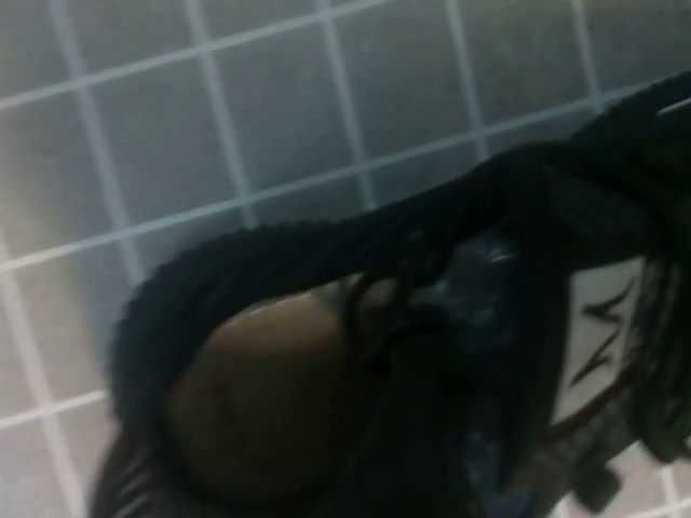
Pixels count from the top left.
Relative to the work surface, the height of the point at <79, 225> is 0.0 centimetres.
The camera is 20.9 centimetres above the work surface.
